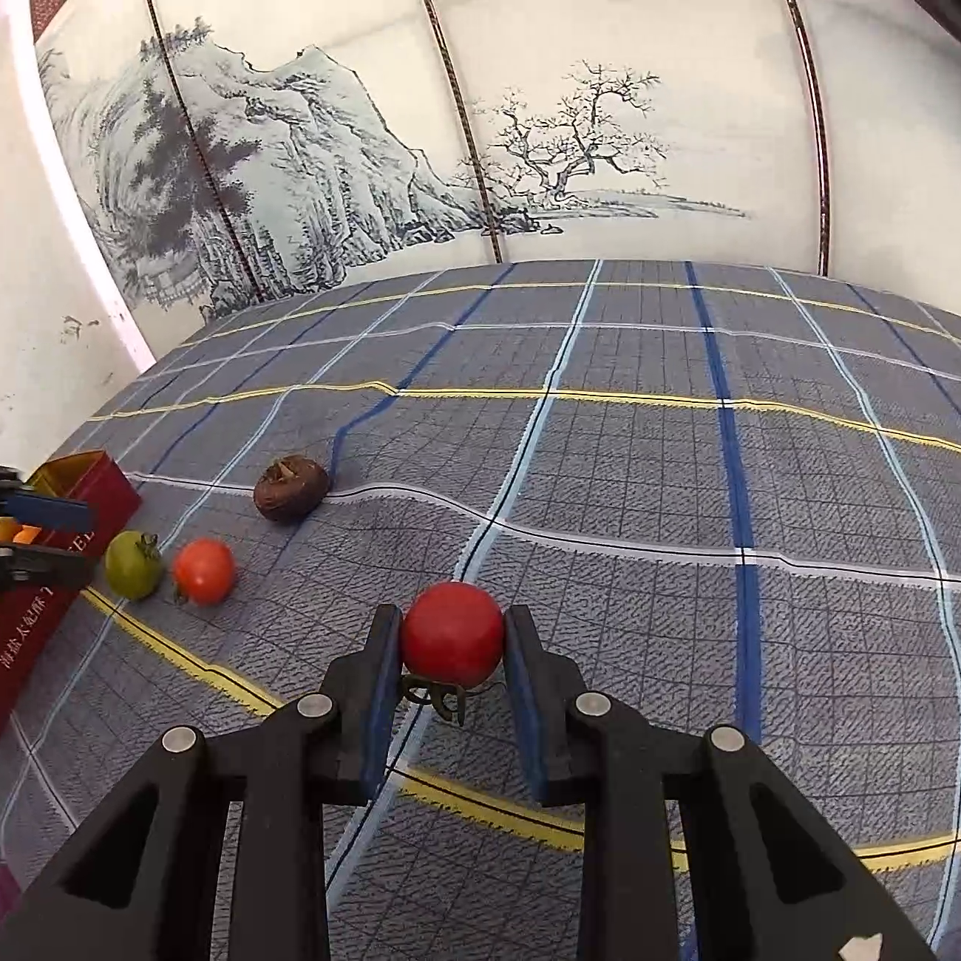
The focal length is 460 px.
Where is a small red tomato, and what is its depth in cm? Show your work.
Pixel: (452, 633)
Edges: (442, 684), (464, 583)
Size in the image = sqrt((464 - 442)**2 + (684 - 583)**2) = 103 px
True size ~ 2.6 cm
Depth = focal length * true size / size in the image = 460 * 2.6 / 103 = 11.6 cm
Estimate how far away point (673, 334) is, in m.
0.290
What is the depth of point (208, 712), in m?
0.135
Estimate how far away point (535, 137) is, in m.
0.470
